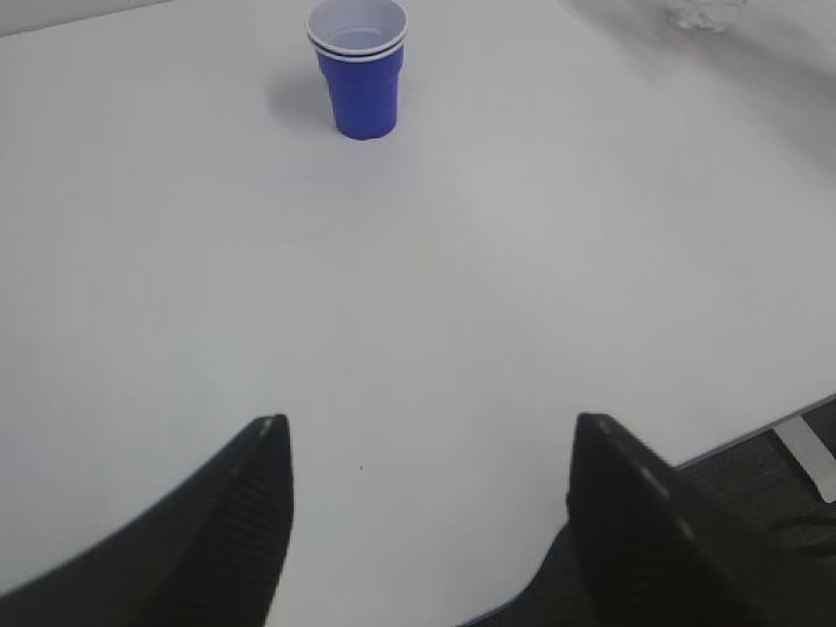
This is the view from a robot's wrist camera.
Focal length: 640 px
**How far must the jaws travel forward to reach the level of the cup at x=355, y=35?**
41 centimetres

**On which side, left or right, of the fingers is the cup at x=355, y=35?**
left

